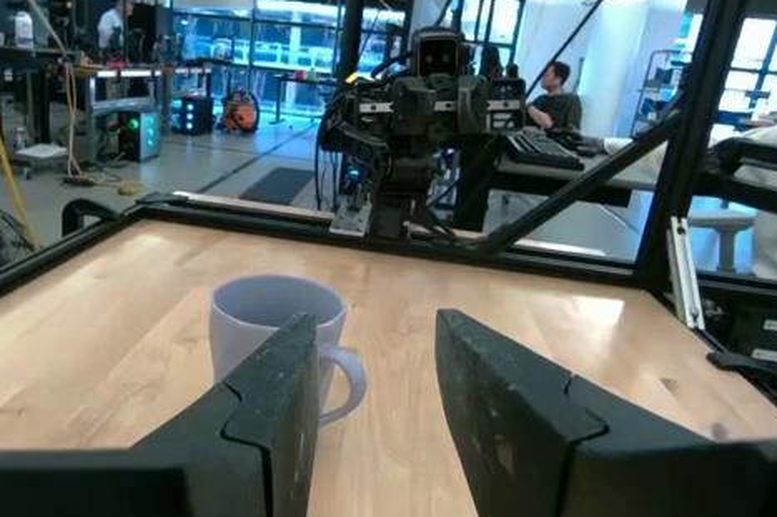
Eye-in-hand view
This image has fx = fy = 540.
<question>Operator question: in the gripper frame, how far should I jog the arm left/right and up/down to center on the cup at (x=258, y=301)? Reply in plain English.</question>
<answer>It's 58 mm to the left and 122 mm down in the gripper's frame.</answer>
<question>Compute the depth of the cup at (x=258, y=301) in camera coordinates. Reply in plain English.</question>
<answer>I'd say 386 mm.</answer>
